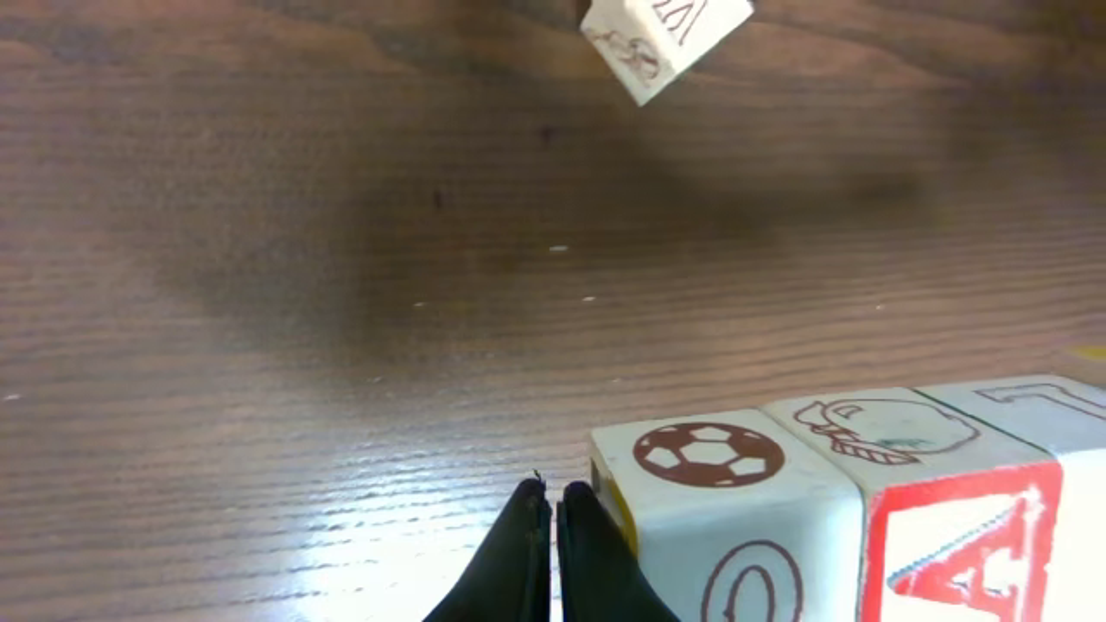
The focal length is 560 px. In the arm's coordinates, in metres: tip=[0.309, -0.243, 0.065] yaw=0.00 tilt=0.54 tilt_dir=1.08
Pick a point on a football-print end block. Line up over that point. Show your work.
Football-print end block: at (726, 501)
Where the gripper would land: (485, 431)
Gap right in the image ≈ 0.018 m
Gap up in the image ≈ 0.008 m (measured in the arm's xy plane; from this camera angle, the point appears below the landing spot)
Image right, in the arm's axes = (cos(yaw), sin(yaw)) = (cos(0.00), sin(0.00)) = (1.000, 0.000)
Image up, in the arm's axes = (-sin(yaw), cos(yaw)) = (0.000, 1.000)
Move = gap right · image right + gap up · image up = 0.018 · (1.000, 0.000) + 0.008 · (0.000, 1.000) = (0.018, 0.008) m
New position = tip + move = (0.309, -0.243) + (0.018, 0.008) = (0.327, -0.235) m
Length of the move = √(0.018² + 0.008²) = 0.01970 m
Lined up already (within 0.02 m)? 0.01970 < 0.02, so yes
